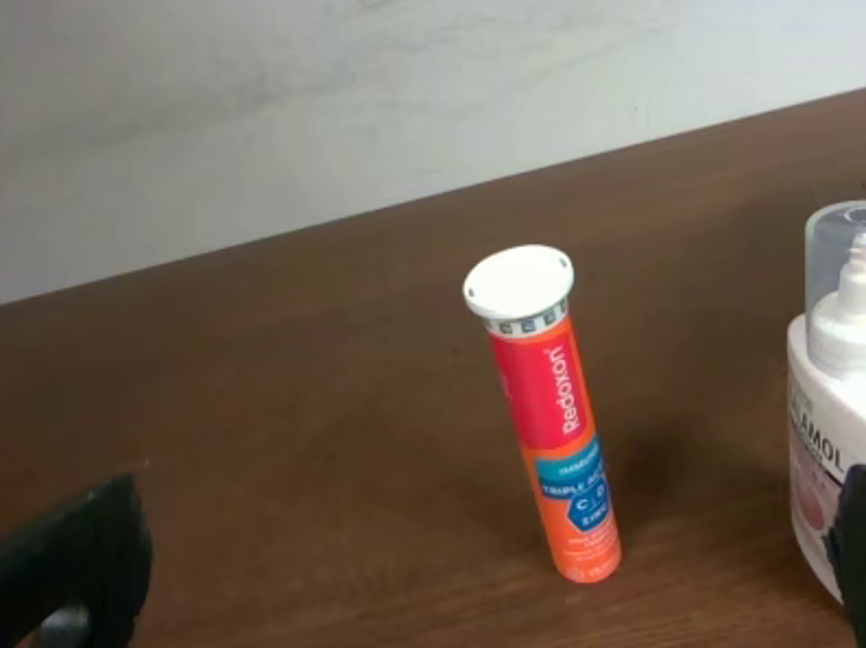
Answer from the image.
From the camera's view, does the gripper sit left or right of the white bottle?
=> left
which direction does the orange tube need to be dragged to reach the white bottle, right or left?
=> right
